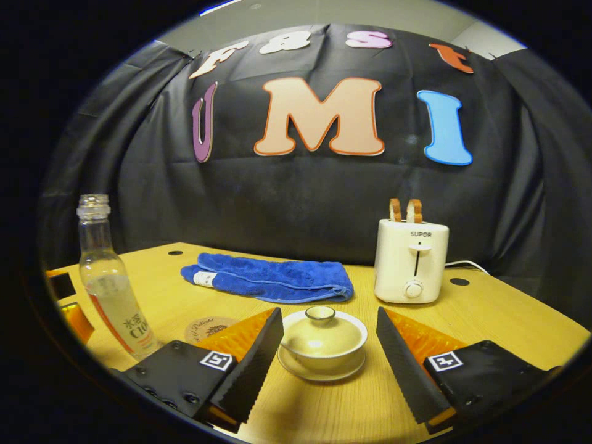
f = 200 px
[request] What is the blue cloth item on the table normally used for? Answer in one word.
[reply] drying
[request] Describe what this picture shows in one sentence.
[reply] A fisheye view shows two gripper jaws around a lidded ceramic cup on a wooden table, with a glass bottle, a blue towel and a white toaster holding bread, in front of a black curtain with colourful letters.
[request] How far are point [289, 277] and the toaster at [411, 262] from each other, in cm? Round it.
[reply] 25 cm.
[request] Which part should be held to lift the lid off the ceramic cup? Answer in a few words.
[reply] the knob on top
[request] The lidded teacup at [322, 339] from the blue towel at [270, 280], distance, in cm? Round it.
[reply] 25 cm.
